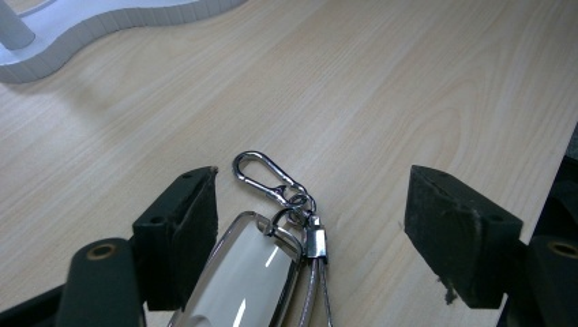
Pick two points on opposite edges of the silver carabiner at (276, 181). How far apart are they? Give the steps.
True span ≈ 1.7 cm
Endpoints: (267, 197), (283, 171)
Apparent span = √((283 - 267)² + (197 - 171)²) = 31 px
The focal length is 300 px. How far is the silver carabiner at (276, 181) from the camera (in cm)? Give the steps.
Distance = focal length · true span / apparent span = 300 · 1.7 / 31 = 16.5 cm
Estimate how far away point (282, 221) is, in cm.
15.2
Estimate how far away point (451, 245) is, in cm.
7.5
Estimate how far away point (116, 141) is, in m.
0.178
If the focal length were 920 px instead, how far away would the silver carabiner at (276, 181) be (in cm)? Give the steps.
Distance = focal length · true span / apparent span = 920 · 1.7 / 31 = 50.5 cm
